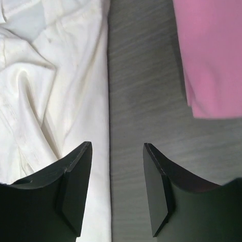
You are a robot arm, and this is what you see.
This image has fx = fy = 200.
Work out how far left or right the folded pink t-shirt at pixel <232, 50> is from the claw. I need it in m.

About 0.081 metres right, I think.

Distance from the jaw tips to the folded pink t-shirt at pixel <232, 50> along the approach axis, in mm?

Around 47 millimetres forward.

